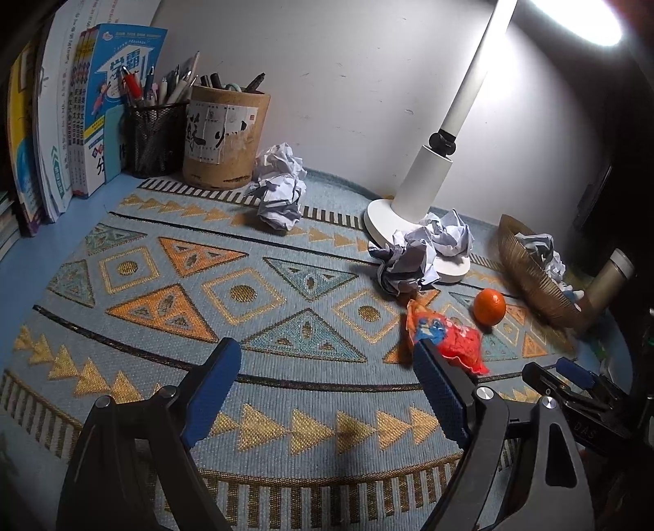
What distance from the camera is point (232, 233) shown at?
0.733ft

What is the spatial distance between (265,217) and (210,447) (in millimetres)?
194

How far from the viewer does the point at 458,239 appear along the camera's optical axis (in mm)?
259

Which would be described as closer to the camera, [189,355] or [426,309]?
[189,355]

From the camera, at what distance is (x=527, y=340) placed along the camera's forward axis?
0.802 ft

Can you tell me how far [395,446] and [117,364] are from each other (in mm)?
178

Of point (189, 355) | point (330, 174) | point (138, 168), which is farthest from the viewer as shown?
point (330, 174)

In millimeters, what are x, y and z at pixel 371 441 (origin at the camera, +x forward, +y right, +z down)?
(124, 28, 101)

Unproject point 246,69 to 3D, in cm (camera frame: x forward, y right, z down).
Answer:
(24.2, -10.4, -27.1)

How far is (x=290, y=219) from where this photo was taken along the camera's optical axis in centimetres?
24.1

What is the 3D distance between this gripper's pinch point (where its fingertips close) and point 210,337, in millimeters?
74

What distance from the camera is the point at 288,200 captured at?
224 millimetres

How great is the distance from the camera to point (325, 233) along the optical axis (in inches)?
10.56

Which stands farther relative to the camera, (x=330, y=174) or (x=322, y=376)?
(x=330, y=174)

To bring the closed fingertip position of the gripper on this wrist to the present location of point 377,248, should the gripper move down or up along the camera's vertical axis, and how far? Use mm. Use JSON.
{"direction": "up", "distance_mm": 56}

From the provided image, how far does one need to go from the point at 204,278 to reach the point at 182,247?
0.138 ft

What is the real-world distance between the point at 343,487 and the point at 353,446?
0.027 meters

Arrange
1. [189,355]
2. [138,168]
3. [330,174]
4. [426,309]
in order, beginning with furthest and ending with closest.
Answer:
[330,174] > [138,168] > [426,309] > [189,355]

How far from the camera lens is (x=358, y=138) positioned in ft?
1.054

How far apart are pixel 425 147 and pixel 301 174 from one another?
0.166m

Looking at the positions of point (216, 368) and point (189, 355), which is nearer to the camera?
point (216, 368)

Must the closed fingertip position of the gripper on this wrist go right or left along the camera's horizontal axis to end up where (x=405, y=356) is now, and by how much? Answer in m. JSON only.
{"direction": "right", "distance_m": 0.063}

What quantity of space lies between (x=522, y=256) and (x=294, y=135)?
369 mm

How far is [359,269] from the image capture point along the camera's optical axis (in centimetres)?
24.0

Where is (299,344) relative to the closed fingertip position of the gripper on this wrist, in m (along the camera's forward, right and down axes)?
(0.031, -0.017, 0.013)

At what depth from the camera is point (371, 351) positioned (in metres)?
0.175

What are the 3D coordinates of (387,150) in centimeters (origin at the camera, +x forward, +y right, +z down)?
(33.3, 9.3, -18.0)
